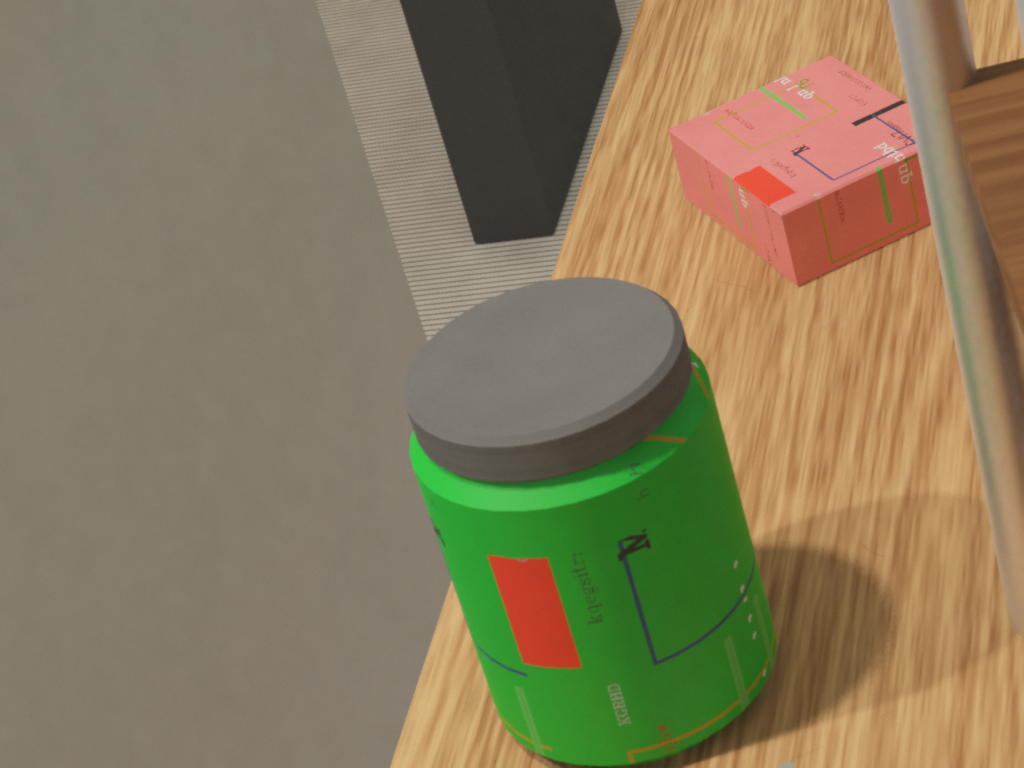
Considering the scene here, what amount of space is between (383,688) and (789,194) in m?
0.745

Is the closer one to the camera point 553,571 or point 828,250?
point 553,571

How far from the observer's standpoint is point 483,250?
2.844m

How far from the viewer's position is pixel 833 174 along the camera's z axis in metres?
0.881

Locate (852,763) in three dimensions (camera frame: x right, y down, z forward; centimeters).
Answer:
(9.1, 10.1, 68.5)

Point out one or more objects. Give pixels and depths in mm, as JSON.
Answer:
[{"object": "jar", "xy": [590, 520], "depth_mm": 654}]

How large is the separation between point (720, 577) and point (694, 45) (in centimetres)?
41.9

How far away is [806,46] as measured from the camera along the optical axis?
1.030 meters

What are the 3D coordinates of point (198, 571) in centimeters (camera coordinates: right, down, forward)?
(-16.2, 9.7, 132.3)

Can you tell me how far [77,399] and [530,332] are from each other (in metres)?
0.570

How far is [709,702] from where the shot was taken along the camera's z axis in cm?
69.5

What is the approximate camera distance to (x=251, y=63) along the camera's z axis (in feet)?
4.771

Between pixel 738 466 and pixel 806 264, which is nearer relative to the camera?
pixel 738 466

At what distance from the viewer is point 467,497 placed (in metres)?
0.661

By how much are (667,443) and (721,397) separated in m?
0.187

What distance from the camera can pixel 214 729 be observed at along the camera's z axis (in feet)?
4.340

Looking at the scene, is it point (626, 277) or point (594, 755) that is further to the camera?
point (626, 277)

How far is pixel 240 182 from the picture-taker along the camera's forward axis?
1423 millimetres
